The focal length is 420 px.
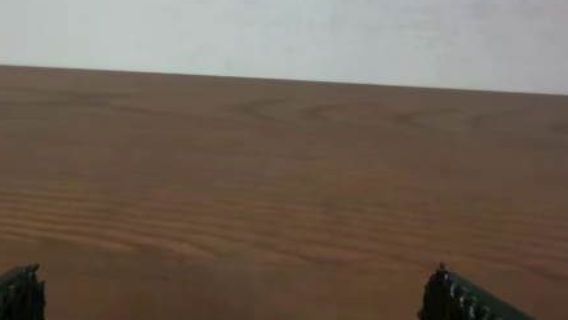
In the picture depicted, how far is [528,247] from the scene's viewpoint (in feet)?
1.203

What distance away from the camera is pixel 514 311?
78 mm

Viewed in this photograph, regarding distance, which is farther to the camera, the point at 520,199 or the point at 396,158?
the point at 396,158

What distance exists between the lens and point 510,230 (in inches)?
15.02

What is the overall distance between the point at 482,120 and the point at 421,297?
322 millimetres

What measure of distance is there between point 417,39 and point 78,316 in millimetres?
529

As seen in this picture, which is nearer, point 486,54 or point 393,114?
point 393,114

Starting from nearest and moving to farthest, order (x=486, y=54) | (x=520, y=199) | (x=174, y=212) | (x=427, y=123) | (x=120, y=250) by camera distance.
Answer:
1. (x=120, y=250)
2. (x=174, y=212)
3. (x=520, y=199)
4. (x=427, y=123)
5. (x=486, y=54)

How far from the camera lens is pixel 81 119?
475 mm

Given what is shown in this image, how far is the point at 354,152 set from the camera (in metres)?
0.465

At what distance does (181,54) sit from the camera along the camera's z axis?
58.7 cm

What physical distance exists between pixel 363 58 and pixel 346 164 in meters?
0.221

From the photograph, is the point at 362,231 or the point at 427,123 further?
the point at 427,123

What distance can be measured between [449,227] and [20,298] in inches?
13.97

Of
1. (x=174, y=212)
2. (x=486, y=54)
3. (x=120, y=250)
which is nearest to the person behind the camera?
(x=120, y=250)

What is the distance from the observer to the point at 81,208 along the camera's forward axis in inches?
13.73

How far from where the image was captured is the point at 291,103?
551 millimetres

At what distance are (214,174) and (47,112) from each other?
24.2 cm

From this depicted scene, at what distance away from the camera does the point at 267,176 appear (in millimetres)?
414

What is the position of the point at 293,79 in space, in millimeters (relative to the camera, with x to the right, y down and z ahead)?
(13, -118, 616)

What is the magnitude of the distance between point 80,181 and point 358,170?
272mm

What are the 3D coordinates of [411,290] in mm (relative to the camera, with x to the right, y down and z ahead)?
(90, 94, 315)

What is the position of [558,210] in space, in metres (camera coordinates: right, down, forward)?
(0.248, 0.046, 0.411)
